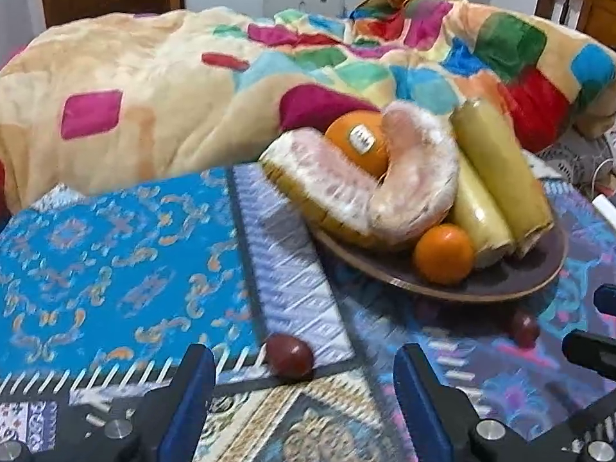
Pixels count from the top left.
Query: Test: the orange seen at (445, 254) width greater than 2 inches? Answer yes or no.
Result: no
